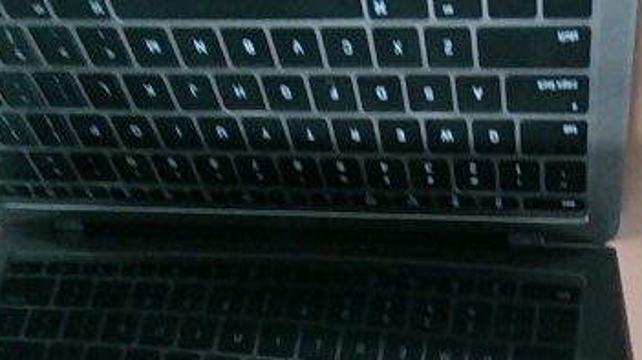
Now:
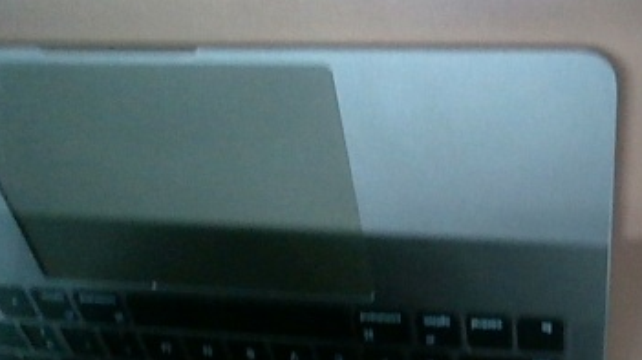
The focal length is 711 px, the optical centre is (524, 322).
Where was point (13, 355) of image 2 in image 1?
out of view
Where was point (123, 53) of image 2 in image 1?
out of view
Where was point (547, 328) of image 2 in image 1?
out of view
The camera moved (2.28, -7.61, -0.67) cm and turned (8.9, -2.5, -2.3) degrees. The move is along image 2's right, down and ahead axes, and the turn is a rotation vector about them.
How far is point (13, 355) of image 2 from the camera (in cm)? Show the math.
Same point in image 1: out of view, so can't triangulate
Depth ≈ 30.5 cm
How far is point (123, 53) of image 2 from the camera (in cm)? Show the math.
Same point in image 1: out of view, so can't triangulate
Depth ≈ 21.7 cm
